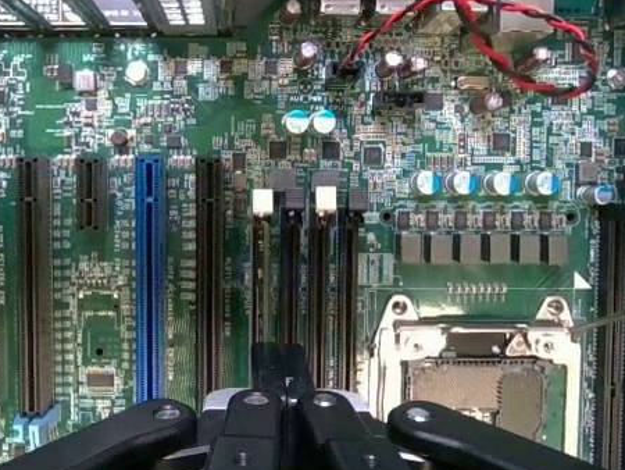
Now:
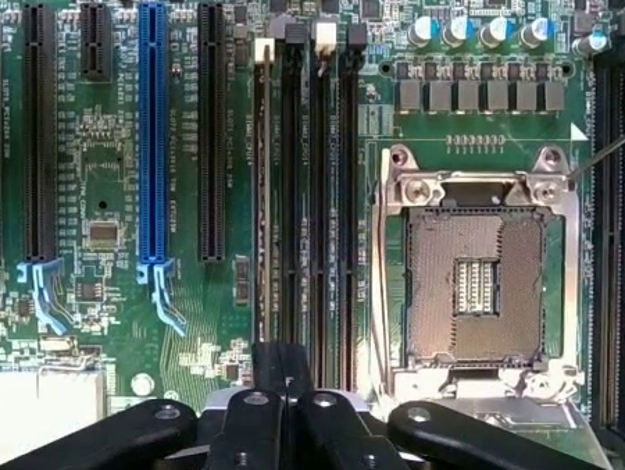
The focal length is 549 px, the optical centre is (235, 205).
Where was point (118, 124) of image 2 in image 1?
[115, 271]
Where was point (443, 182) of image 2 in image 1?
[443, 334]
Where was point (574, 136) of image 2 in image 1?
[577, 285]
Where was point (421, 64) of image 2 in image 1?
[422, 212]
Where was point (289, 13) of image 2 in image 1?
[289, 160]
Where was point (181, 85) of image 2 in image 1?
[178, 232]
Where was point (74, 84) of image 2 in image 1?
[69, 230]
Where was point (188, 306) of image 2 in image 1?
hidden
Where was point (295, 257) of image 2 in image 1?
hidden
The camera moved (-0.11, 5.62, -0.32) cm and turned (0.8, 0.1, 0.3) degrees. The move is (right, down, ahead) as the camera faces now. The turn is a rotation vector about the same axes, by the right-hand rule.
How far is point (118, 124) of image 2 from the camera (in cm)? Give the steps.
Same point in image 1: (115, 271)
Lens distortion: small
Corrected for the turn = (115, 271) rotated by (-0.8, -0.1, -0.3) degrees = (114, 279)
Shift in y = 279 - 124 = 155 px
Pixels from centre = 279 - 205 = 74 px
Depth = (focal length * move down - pixels from centre * move ahead) / shift = (549 * 5.62 - 74 * (-0.32)) / 155 = (3085.38 - (-23.68)) / 155 = 3109.06 / 155 = 20.1 cm
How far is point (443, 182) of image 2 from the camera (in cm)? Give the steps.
Same point in image 1: (443, 334)
Lens distortion: small
Corrected for the turn = (443, 334) rotated by (-0.8, -0.1, -0.3) degrees = (443, 341)
Shift in y = 341 - 182 = 159 px
Pixels from centre = 341 - 205 = 136 px
Depth = (focal length * move down - pixels from centre * move ahead) / shift = (549 * 5.62 - 136 * (-0.32)) / 159 = (3085.38 - (-43.52)) / 159 = 3128.9 / 159 = 19.7 cm
